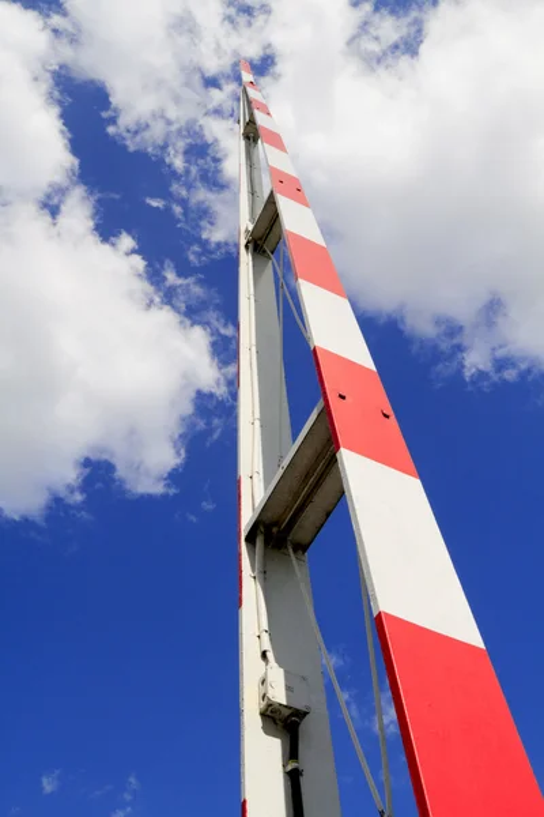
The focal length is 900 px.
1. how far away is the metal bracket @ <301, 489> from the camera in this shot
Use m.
Close to 1.640 m.
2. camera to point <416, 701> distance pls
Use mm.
1062 mm from the camera.
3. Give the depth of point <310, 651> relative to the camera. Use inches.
Somewhere near 62.6 in.
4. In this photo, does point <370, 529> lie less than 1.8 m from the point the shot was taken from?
Yep
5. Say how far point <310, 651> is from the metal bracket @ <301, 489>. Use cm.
About 28.5 cm.
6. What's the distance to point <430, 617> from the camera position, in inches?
Its depth is about 45.8 in.
